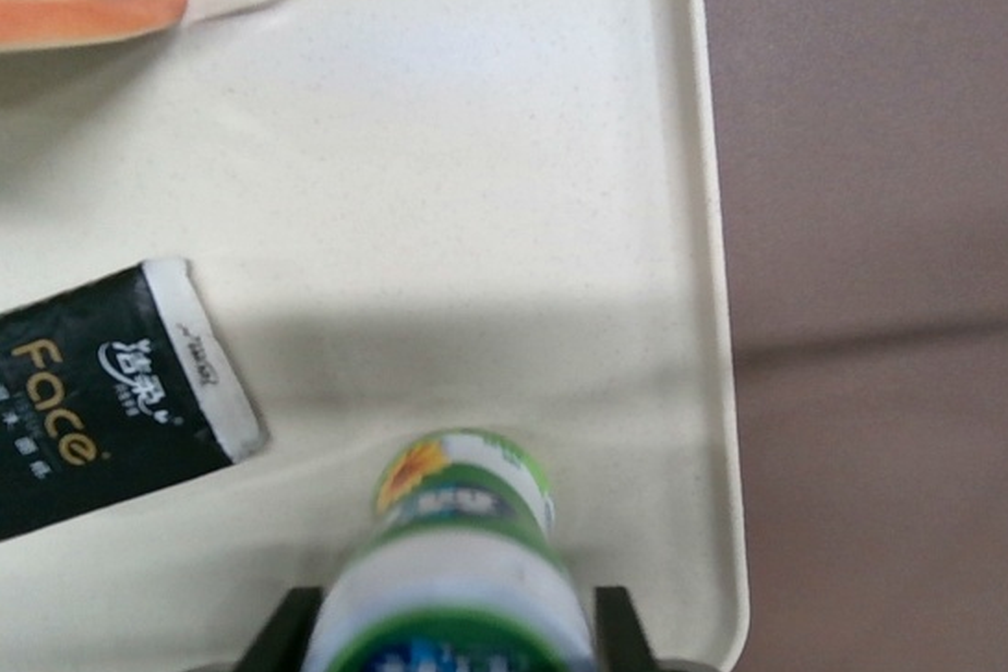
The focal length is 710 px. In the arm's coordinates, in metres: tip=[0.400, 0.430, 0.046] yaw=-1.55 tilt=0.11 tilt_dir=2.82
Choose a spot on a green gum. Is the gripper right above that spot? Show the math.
Green gum: pixel (458, 663)
Where the gripper would land: (463, 612)
Gap right in the picture ≈ 0.002 m
Gap up in the picture ≈ 0.012 m (as if seen from straight overhead; perspective puts the point's pixel below the landing spot)
Picture right, in the arm's axes = (cos(yaw), sin(yaw)) = (cos(-1.55), sin(-1.55)) = (0.021, -1.000)
Picture up, in the arm's axes = (-sin(yaw), cos(yaw)) = (1.000, 0.021)
Move = gap right * picture right + gap up * picture up = 0.002 * (0.021, -1.000) + 0.012 * (1.000, 0.021) = (0.012, -0.002) m
Goal = tip + move = (0.400, 0.430) + (0.012, -0.002) = (0.412, 0.428) m
Length of the move = sqrt(0.012^2 + (-0.002)^2) = 0.012 m
Lined up (within 0.02 m)? 0.012 < 0.02, so yes
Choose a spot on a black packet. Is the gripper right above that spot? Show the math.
Black packet: pixel (76, 396)
Where the gripper would land: (463, 612)
Gap right in the picture ≈ -0.095 m
Gap up in the picture ≈ 0.045 m
Picture right, in the arm's axes = (cos(yaw), sin(yaw)) = (cos(-1.55), sin(-1.55)) = (0.021, -1.000)
Picture up, in the arm's axes = (-sin(yaw), cos(yaw)) = (1.000, 0.021)
Move = gap right * picture right + gap up * picture up = -0.095 * (0.021, -1.000) + 0.045 * (1.000, 0.021) = (0.043, 0.096) m
Goal = tip + move = (0.400, 0.430) + (0.043, 0.096) = (0.443, 0.526) m
Length of the move = sqrt(0.043^2 + 0.096^2) = 0.105 m
Lined up (within 0.02 m)? 0.105 >= 0.02, so no
